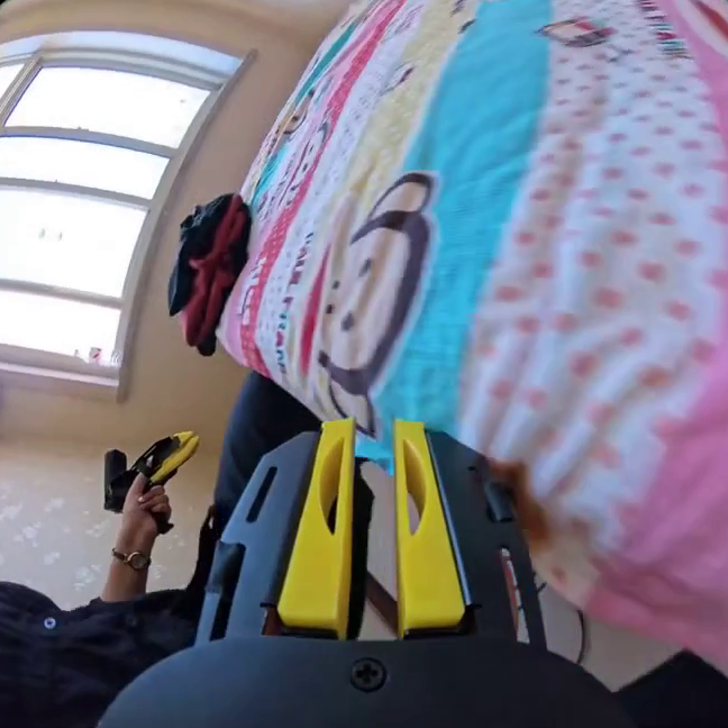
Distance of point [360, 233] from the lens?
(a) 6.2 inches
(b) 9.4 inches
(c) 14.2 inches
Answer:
b
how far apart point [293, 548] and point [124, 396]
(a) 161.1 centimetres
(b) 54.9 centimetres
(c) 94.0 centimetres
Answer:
a
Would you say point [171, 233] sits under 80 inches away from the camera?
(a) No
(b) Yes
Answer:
b
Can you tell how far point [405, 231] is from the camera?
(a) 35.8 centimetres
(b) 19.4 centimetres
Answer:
b
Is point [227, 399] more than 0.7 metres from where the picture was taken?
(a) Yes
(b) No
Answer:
a
